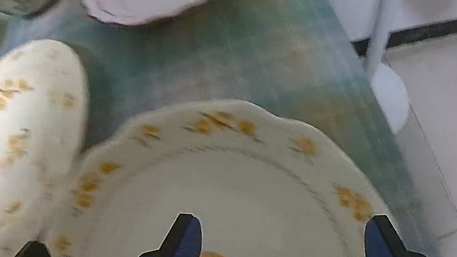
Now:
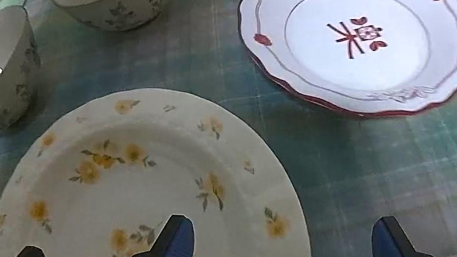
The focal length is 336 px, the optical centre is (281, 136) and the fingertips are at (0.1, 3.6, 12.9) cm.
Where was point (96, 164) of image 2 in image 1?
[4, 97]
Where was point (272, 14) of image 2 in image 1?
out of view
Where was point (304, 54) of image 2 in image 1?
out of view
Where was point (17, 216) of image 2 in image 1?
out of view
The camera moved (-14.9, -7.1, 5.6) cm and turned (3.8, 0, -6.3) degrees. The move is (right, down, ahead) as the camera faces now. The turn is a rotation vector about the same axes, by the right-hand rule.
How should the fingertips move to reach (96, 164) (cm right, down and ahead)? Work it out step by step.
In image 1: (4, 97)
Lens distortion: too large to triangulate
Estimated depth ≈ 19.2 cm
Right of the camera ≈ -11.9 cm
Down from the camera ≈ 1.8 cm
From the fingertips = (right, down, depth) − fingertips = (-11.9, 1.8, 19.2) − (0.1, 3.6, 12.9) = (-12.0, -1.8, 6.3) cm
Between the fingers? no
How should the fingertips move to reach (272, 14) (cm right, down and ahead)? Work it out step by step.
In image 1: out of view, so can't triangulate
Estimated depth ≈ 24.1 cm
Right of the camera ≈ -0.7 cm
Down from the camera ≈ -9.1 cm
From the fingertips = (right, down, depth) − fingertips = (-0.7, -9.1, 24.1) − (0.1, 3.6, 12.9) = (-0.8, -12.7, 11.2) cm
Between the fingers? no
